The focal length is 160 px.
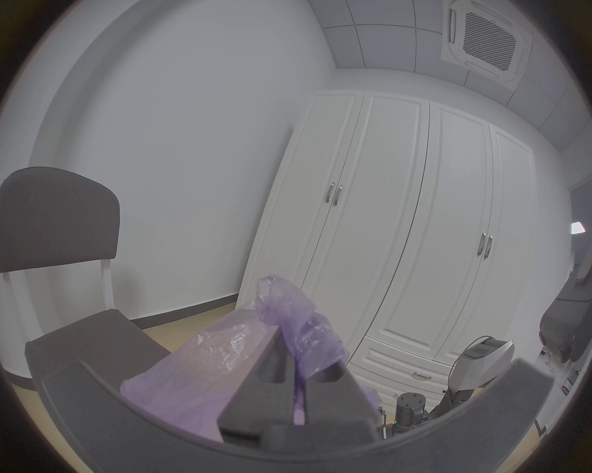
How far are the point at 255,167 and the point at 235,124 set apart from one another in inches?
12.74

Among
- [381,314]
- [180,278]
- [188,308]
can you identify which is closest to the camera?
[381,314]

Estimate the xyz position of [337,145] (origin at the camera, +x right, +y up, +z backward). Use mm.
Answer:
(230, 502, -790)

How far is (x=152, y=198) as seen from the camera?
0.56 m

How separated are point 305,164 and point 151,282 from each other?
3.498 feet

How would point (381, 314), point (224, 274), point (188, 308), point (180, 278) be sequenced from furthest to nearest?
point (224, 274), point (188, 308), point (180, 278), point (381, 314)

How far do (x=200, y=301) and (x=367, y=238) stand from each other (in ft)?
3.70

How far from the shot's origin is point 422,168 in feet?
1.97

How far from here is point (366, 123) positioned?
2.368 feet

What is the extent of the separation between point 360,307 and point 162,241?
1.03 metres

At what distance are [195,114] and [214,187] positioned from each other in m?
0.41

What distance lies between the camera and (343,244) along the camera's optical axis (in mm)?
755

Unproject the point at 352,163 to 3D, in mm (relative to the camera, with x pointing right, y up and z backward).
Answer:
(291, 378, -752)

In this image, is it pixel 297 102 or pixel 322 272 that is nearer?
pixel 322 272

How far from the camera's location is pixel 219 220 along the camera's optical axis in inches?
37.08

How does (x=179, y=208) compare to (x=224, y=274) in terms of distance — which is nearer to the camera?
(x=179, y=208)

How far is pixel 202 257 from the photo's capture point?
2.998ft

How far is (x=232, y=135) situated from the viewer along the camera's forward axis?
2.603ft

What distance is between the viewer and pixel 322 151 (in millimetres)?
828

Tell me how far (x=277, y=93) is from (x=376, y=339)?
1.64 m

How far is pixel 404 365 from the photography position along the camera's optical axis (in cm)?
55.5

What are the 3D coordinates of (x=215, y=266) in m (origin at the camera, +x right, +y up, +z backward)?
(-0.552, -0.206, -1.031)

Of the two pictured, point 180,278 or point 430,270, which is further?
point 180,278
